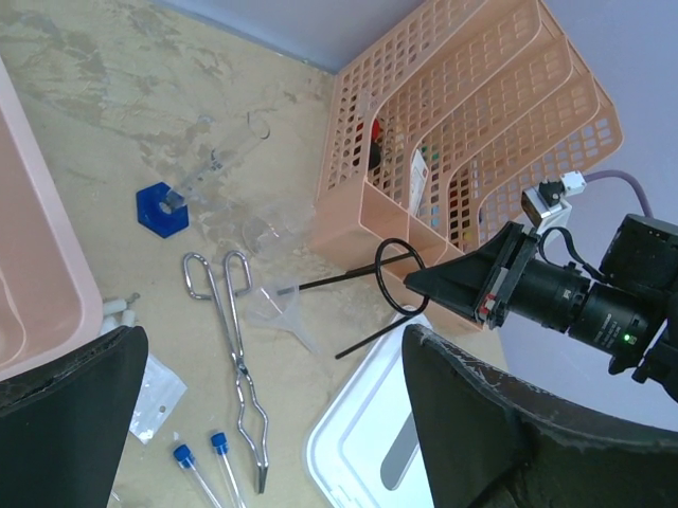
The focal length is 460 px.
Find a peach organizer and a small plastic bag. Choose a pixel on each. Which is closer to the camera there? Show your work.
Peach organizer: at (475, 85), depth ≈ 57.4 cm
Small plastic bag: at (162, 388), depth ≈ 39.5 cm
Depths: 39.5 < 57.4
Closer: small plastic bag
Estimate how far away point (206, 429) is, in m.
0.411
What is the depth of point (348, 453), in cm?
49.1
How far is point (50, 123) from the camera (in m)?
0.402
